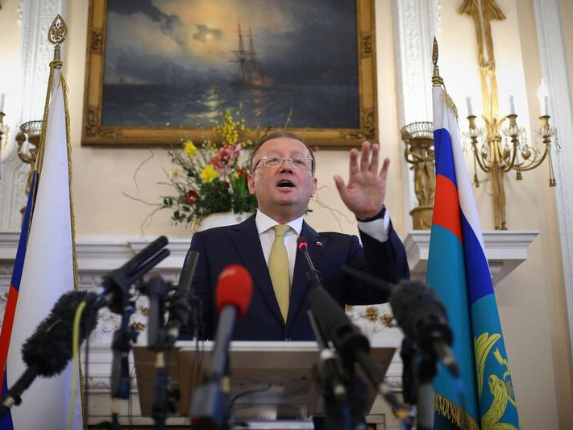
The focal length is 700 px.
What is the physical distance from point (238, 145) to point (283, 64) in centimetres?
103

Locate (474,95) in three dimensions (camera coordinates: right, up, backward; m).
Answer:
(1.33, 0.85, -4.99)

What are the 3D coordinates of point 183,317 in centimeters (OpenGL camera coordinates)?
(-25, -25, -170)

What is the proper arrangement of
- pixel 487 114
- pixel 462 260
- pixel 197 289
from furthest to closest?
1. pixel 487 114
2. pixel 462 260
3. pixel 197 289

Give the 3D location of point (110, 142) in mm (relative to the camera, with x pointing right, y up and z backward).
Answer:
(-1204, 495, -4754)

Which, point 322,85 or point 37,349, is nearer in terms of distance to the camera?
point 37,349

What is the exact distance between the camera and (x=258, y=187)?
2.81 meters

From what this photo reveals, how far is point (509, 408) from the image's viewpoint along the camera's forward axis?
292cm

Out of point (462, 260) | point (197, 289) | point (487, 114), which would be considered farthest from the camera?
point (487, 114)

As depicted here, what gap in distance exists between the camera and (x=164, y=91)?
4.90 meters

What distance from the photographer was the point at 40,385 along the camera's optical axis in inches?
120

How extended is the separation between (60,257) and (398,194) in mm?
2383

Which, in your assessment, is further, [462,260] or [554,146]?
[554,146]

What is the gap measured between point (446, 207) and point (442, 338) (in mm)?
2023

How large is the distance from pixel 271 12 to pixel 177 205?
63.4 inches

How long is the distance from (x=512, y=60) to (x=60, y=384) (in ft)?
12.4

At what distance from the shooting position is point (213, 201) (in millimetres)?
4196

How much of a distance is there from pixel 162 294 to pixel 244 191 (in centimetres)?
247

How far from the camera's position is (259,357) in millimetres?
1727

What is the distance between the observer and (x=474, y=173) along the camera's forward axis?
4.79 meters

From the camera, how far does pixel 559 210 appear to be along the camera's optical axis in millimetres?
4664

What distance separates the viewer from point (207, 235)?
2.74 metres
